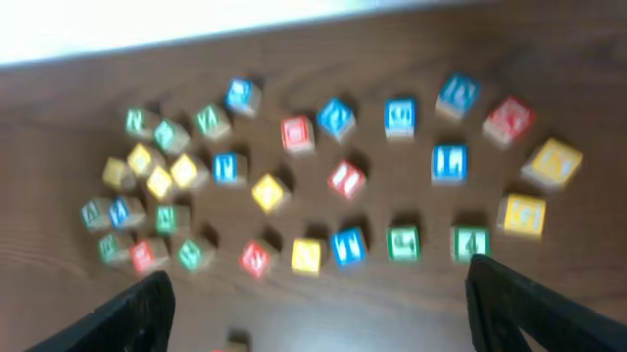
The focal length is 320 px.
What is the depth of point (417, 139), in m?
0.353
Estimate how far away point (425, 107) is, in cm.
35.5
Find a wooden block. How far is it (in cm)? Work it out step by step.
Pixel: (94, 211)
Edges: (96, 198), (96, 230)
Apparent span = 230 - 198 = 32 px
Actual span ≈ 4.6 cm
Distance from the camera = focal length × actual span / apparent span = 320 × 4.6 / 32 = 46.0 cm
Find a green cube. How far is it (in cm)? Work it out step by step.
Pixel: (404, 243)
Edges: (403, 227), (403, 260)
Apparent span = 260 - 227 = 33 px
Actual span ≈ 3.3 cm
Distance from the camera = focal length × actual span / apparent span = 320 × 3.3 / 33 = 32.0 cm
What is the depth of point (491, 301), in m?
0.085
